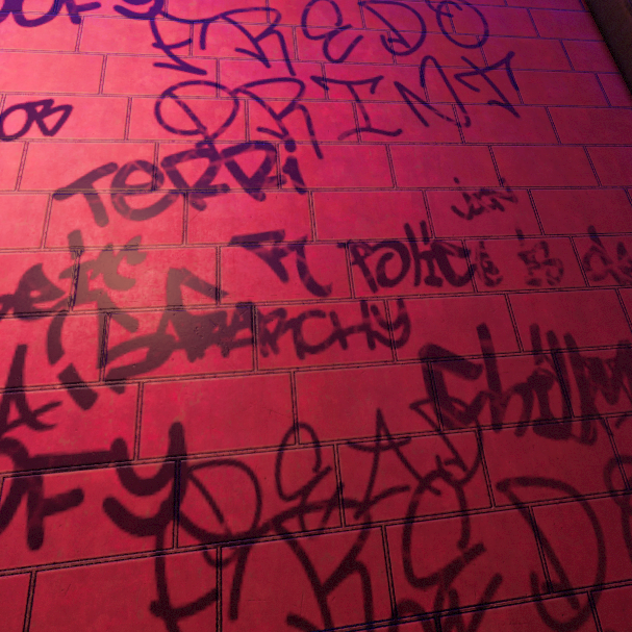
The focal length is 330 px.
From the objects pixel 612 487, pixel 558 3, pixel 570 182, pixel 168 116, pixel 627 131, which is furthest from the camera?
pixel 558 3

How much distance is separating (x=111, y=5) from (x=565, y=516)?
18.9 ft

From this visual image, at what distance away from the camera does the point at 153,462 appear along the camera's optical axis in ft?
6.73

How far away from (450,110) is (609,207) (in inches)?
67.8

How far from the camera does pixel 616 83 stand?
3656mm

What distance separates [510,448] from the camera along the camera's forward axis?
231 cm

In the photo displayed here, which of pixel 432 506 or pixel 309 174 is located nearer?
pixel 432 506

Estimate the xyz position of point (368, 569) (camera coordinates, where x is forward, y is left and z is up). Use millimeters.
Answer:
(1994, -312, -1523)

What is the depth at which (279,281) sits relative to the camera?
2520mm

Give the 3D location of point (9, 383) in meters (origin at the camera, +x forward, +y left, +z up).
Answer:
(2.11, 1.96, -0.43)

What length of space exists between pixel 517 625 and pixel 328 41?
4.96 m

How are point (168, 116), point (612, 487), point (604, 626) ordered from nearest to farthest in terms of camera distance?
1. point (604, 626)
2. point (612, 487)
3. point (168, 116)

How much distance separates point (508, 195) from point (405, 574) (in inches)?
121

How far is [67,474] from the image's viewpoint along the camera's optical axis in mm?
1984

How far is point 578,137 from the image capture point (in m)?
3.33

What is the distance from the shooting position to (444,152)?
122 inches

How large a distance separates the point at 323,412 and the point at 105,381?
4.75ft

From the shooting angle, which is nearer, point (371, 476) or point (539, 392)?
point (371, 476)

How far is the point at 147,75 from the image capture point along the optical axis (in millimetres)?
3020

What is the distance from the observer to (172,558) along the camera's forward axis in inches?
75.1

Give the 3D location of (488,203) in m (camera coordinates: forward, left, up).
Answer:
(2.96, -1.52, 0.99)

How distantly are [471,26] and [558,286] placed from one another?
3108 mm

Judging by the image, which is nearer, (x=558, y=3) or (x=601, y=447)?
(x=601, y=447)
